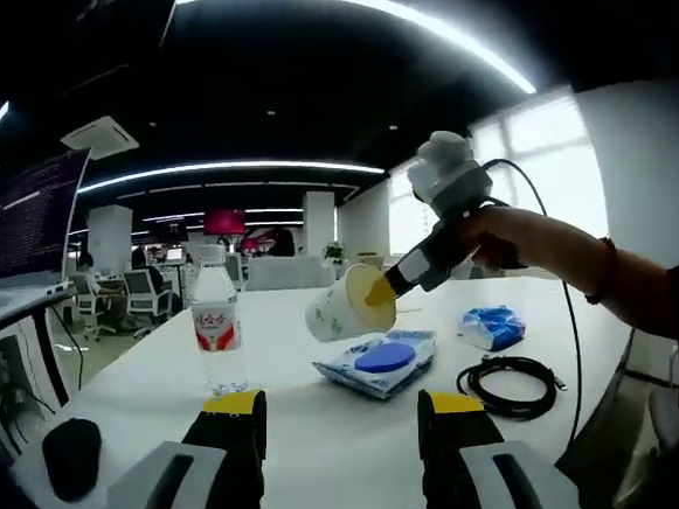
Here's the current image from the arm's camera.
Measured from the camera, the point at (335,159) is 14 ft away.
The point at (171,238) and the point at (397,420) are 14 ft apart.
Looking through the camera, the point at (305,166) is about 15 ft away.
The distance from the camera to the point at (427,75) comes out to 7 ft.
The distance of the point at (282,267) from the point at (350,409) is about 4 ft.
The real-world distance between the point at (427,75) and the point at (335,159) is approximately 8 ft.
